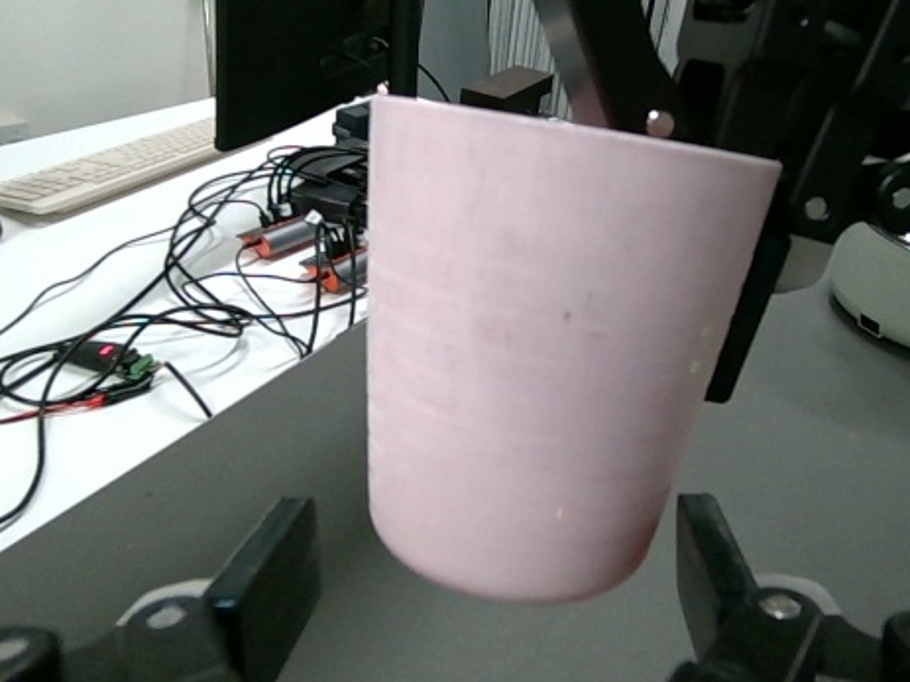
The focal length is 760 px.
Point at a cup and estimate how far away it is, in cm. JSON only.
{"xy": [541, 360], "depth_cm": 11.9}
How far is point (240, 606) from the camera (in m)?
0.118
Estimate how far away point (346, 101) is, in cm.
105.0
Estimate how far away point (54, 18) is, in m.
2.110
